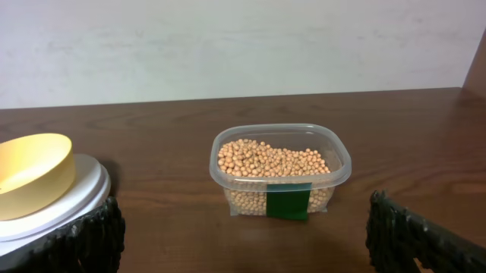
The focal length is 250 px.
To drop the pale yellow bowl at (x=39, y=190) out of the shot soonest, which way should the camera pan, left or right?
right

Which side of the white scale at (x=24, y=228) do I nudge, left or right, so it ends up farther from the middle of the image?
right

